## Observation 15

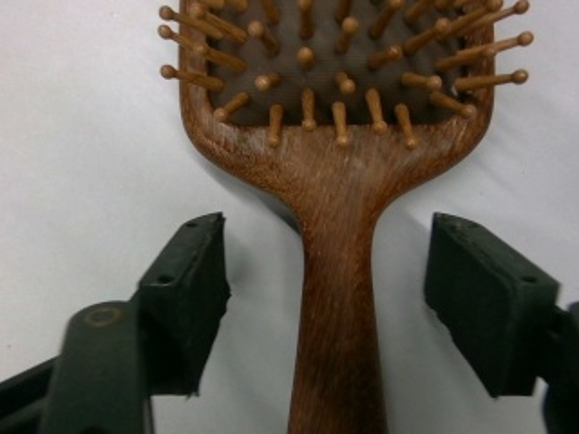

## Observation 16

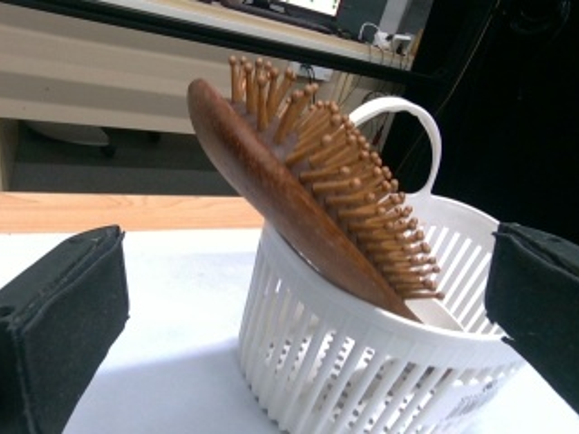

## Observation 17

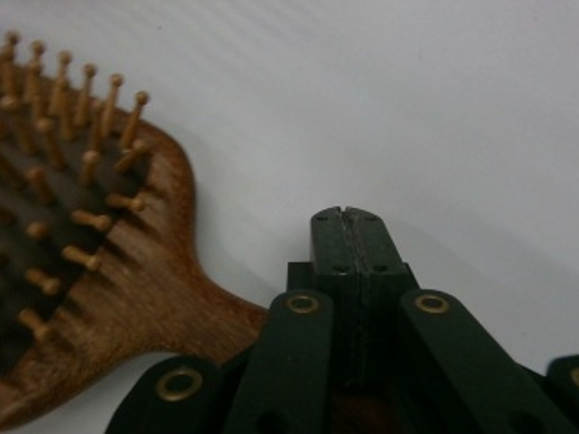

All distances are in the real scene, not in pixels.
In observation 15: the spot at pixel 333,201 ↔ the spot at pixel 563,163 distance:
76mm
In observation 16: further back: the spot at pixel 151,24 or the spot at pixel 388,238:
the spot at pixel 151,24
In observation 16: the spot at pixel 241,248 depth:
332mm
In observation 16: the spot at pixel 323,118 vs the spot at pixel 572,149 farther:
the spot at pixel 572,149
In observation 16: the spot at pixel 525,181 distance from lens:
1305mm
